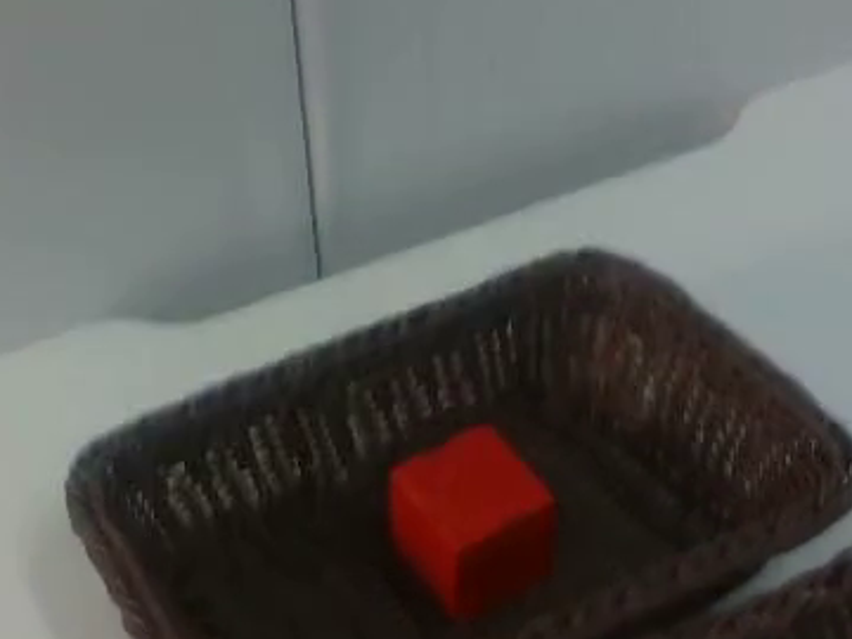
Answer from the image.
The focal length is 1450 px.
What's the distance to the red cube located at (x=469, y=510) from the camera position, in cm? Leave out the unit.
57.5

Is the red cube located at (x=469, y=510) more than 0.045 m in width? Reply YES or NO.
YES

